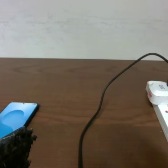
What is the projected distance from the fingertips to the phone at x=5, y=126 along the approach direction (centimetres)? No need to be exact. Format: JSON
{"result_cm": 17}
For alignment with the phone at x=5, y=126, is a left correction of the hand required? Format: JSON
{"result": true}
